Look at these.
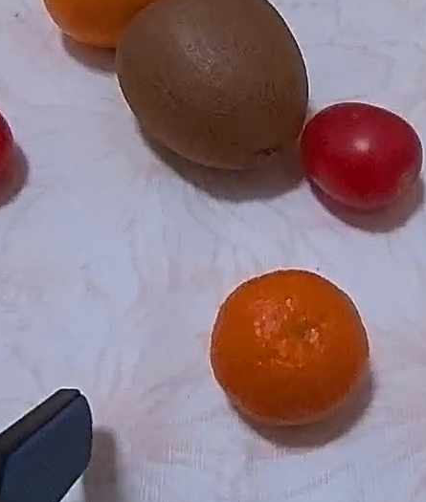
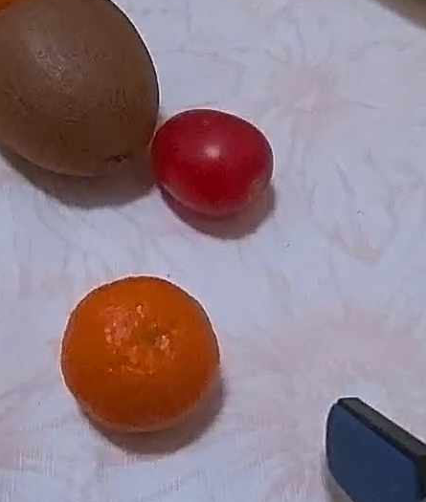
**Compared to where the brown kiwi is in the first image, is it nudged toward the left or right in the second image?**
left

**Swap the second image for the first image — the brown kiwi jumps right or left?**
right

